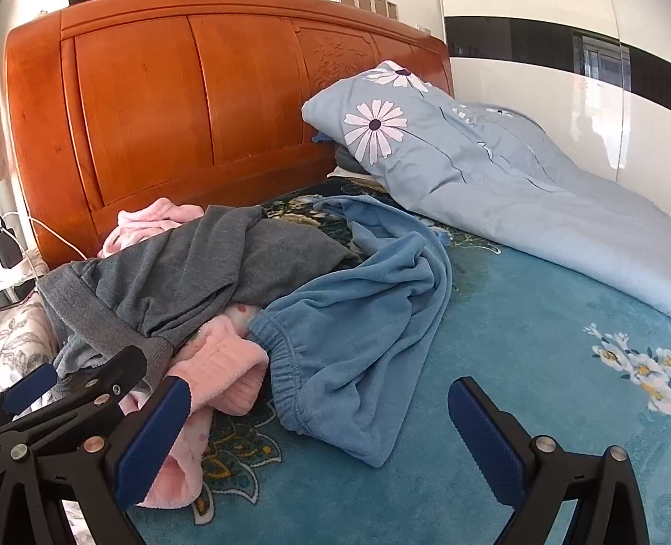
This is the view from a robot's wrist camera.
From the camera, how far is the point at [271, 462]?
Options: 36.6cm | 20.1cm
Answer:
20.1cm
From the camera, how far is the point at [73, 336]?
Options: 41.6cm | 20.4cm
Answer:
20.4cm
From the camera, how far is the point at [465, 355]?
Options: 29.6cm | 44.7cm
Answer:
29.6cm
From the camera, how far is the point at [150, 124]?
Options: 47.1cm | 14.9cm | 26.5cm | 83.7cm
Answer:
47.1cm
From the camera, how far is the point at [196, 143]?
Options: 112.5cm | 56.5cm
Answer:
56.5cm
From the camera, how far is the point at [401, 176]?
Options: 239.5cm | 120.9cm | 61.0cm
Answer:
61.0cm
